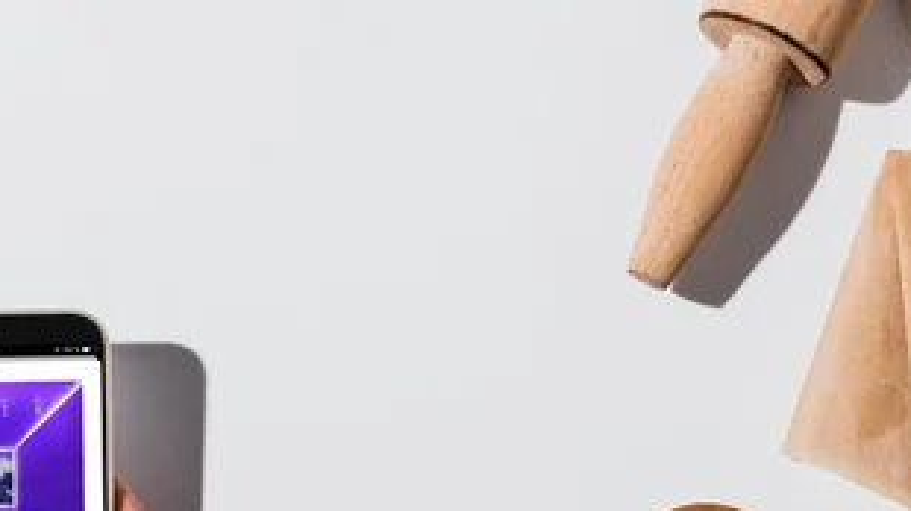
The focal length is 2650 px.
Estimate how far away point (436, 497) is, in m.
0.88
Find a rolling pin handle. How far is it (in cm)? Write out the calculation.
Pixel: (709, 154)
Endpoints: (645, 280), (768, 39)
Span in pixels = √((768 - 645)² + (280 - 39)²) = 271 px
Actual span ≈ 8.7 cm
Distance = focal length × actual span / span in pixels = 2650 × 8.7 / 271 = 85.1 cm
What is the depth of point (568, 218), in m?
0.88
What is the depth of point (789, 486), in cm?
88.2
